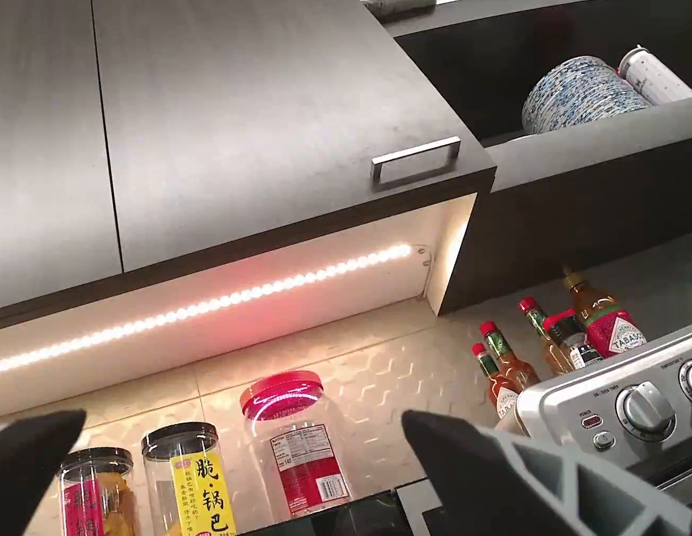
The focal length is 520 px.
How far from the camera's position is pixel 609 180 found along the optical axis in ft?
2.480

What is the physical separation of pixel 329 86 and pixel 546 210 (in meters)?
0.348

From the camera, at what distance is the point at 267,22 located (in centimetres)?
82.1

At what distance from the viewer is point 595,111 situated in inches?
33.78

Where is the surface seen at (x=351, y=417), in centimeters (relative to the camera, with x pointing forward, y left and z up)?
(79.9, -1.5, -23.1)

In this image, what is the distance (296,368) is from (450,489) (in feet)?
2.493

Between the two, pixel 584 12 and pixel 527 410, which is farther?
pixel 584 12

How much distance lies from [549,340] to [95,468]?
0.593 m

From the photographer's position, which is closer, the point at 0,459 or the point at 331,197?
the point at 0,459

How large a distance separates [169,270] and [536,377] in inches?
19.41

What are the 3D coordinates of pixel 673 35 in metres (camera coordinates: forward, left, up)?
(1.120, -0.734, 0.509)

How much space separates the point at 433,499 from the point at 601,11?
1011 mm

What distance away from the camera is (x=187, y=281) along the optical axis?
605 millimetres

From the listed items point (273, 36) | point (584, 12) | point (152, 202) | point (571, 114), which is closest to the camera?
point (152, 202)

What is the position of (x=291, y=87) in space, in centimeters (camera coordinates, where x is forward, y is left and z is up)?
(72.1, 7.0, 25.6)

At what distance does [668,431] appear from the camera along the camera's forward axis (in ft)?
1.348

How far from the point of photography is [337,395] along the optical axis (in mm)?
818

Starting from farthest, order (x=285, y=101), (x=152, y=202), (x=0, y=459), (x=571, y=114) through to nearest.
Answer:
(x=571, y=114) > (x=285, y=101) > (x=152, y=202) > (x=0, y=459)

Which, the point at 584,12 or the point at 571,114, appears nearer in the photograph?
the point at 571,114

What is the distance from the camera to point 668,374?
442 mm

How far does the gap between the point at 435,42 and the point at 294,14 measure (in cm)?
25.3

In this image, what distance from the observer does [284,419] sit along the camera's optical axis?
0.706 m

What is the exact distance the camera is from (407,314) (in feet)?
2.960
